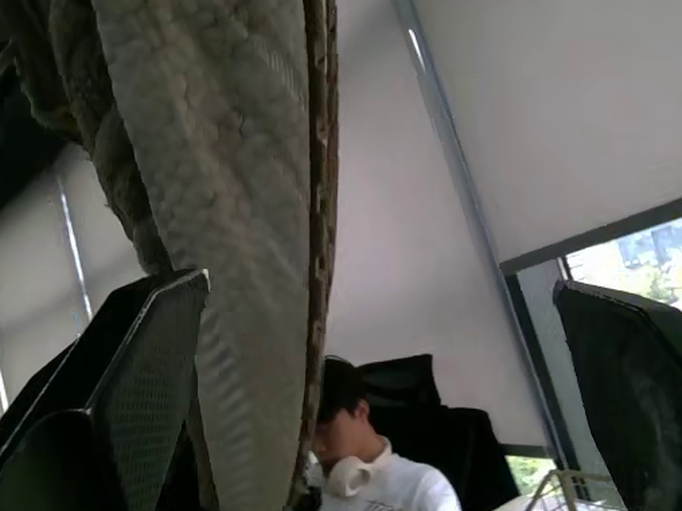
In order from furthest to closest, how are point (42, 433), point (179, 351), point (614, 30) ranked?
point (614, 30)
point (179, 351)
point (42, 433)

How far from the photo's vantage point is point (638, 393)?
0.246 feet

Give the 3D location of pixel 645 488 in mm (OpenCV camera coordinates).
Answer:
(44, 34, 74)

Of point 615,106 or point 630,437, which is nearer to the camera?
point 630,437

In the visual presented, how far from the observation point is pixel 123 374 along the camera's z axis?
6.8 cm

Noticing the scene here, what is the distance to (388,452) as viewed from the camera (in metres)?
1.11

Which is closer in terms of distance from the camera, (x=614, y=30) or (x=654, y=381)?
(x=654, y=381)

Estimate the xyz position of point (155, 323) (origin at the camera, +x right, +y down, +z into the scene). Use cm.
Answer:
(-2.8, 1.0, 7.9)

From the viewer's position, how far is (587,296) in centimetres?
9.3

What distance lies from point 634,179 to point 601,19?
283mm

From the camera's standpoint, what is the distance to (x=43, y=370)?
0.07 metres

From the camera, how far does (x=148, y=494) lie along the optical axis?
0.251ft

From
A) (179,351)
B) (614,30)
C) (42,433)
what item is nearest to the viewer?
(42,433)

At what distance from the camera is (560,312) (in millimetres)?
104

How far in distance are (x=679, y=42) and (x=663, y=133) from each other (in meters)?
0.14

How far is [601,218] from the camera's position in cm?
97.3

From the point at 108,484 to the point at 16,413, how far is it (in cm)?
1.4

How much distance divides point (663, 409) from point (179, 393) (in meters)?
0.07

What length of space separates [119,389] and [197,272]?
0.130 ft

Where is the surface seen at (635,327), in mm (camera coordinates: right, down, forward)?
(44, 11, 77)

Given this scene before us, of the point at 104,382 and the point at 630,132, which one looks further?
the point at 630,132

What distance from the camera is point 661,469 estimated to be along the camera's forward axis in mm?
70

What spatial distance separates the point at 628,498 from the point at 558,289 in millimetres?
42
